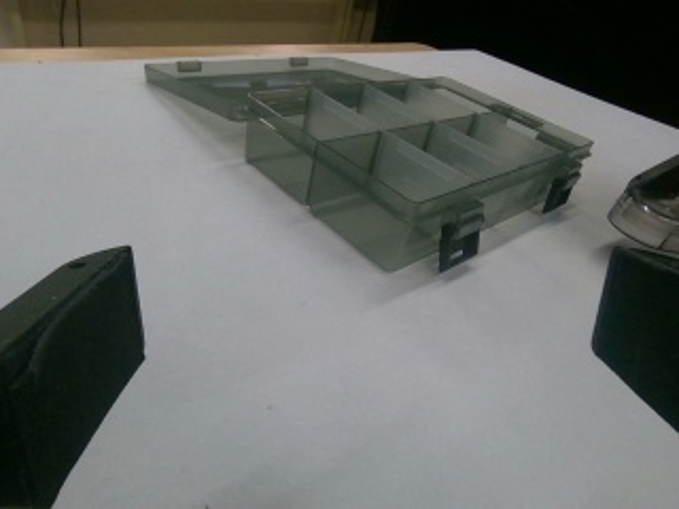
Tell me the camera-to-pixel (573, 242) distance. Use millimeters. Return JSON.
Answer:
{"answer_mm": 287}
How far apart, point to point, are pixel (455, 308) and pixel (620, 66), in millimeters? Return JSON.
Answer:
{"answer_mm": 1103}
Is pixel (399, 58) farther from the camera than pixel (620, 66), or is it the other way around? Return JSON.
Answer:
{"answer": "pixel (620, 66)"}
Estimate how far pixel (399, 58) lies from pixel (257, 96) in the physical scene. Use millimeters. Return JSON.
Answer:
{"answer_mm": 375}
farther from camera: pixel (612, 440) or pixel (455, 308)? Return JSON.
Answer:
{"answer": "pixel (455, 308)"}
